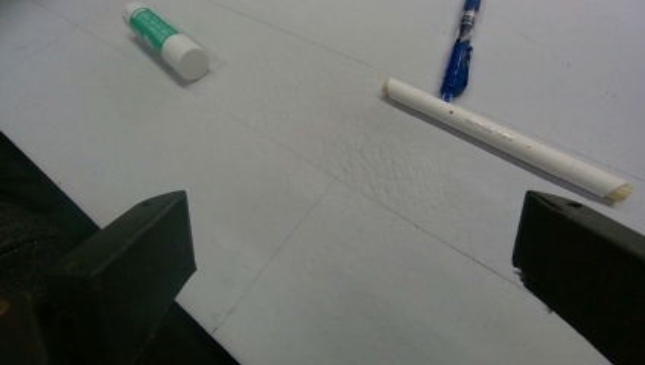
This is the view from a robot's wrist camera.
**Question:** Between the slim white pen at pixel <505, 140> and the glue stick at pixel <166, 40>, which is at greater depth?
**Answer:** the glue stick

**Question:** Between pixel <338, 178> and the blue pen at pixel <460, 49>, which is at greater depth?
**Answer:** the blue pen at pixel <460, 49>

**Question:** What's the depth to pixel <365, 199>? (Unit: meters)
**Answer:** 0.195m

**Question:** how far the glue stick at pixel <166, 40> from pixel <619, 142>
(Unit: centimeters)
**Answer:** 31.0cm

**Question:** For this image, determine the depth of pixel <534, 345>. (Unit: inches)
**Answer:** 6.0in

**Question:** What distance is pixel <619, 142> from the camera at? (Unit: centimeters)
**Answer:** 19.7cm

